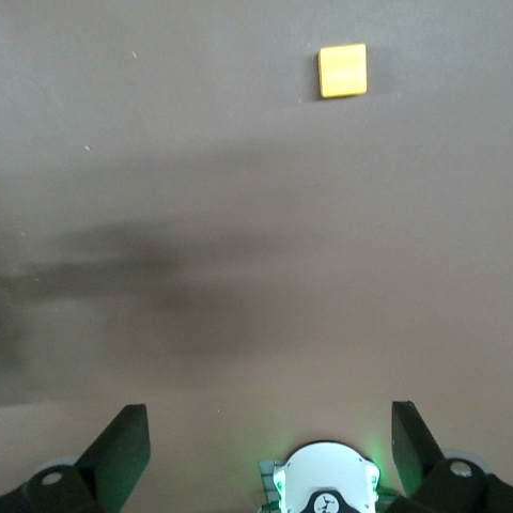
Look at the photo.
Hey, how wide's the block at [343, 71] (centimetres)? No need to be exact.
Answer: roughly 5 cm
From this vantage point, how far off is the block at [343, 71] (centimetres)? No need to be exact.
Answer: I'd estimate 47 cm.
